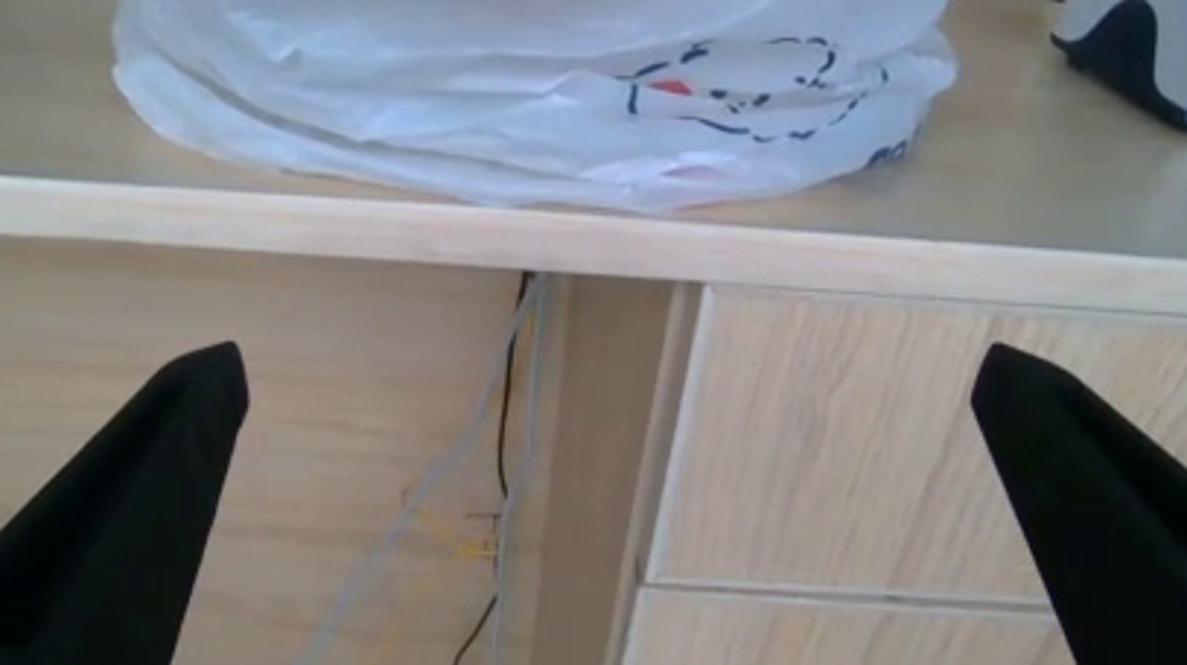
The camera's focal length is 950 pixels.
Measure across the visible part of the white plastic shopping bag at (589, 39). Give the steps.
Physical size ~ 25.9 cm
Opposite edges: (115, 39), (943, 39)
Size in the image = 943 - 115 = 828 px
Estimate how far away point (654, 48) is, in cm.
24.6
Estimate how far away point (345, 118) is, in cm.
25.3
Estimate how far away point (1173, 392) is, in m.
0.310
